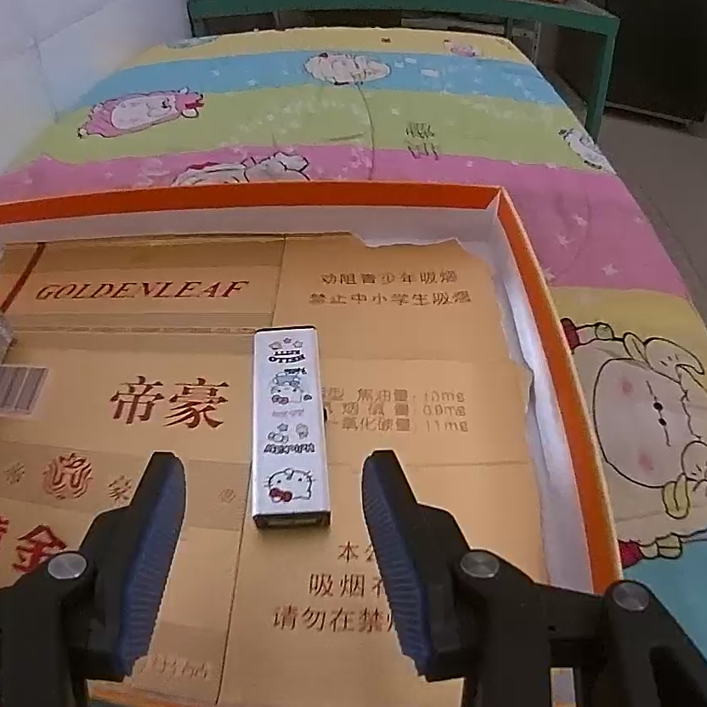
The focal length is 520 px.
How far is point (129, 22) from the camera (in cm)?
61.8
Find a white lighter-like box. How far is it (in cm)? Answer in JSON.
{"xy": [290, 482], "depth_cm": 16.4}
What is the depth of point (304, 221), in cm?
26.5
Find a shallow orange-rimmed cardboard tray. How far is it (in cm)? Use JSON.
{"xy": [417, 283], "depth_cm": 23.8}
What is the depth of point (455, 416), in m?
0.187
